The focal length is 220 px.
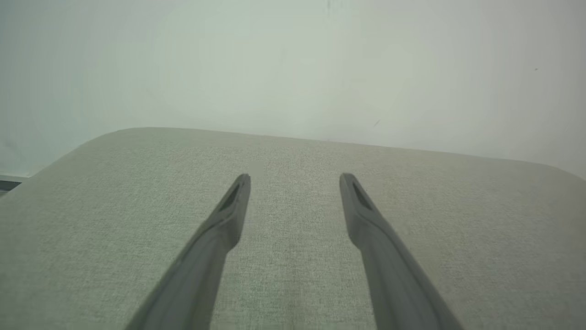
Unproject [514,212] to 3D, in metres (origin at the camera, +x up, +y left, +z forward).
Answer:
(-0.051, -0.297, 0.288)

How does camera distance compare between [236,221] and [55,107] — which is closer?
[236,221]

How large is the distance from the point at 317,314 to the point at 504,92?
2.473 feet

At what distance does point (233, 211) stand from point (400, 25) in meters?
0.596

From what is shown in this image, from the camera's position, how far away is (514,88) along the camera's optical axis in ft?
1.856

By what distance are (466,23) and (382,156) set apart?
1.327ft

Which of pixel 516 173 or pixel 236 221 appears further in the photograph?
pixel 516 173

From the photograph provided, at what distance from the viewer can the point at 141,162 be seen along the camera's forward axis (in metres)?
0.302

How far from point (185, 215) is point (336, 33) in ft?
1.622

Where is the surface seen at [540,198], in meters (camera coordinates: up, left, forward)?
(-0.037, -0.378, 0.323)

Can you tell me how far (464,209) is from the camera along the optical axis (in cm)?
28.2

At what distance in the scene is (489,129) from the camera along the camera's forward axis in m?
0.623

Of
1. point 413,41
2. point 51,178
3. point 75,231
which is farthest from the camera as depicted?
point 413,41

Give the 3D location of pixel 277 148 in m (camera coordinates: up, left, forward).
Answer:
(0.044, 0.027, 0.375)

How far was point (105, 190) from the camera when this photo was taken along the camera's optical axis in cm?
25.0

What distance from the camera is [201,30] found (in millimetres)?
479

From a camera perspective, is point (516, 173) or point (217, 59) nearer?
point (516, 173)

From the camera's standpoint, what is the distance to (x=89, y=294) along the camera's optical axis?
0.523 ft

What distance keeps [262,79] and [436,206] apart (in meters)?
0.455

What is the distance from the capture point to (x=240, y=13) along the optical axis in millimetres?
467

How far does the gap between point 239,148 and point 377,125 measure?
16.22 inches

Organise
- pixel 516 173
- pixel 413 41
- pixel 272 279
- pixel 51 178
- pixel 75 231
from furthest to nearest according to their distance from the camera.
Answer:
1. pixel 413 41
2. pixel 516 173
3. pixel 51 178
4. pixel 75 231
5. pixel 272 279

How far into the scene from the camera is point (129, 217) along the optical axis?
0.219 m
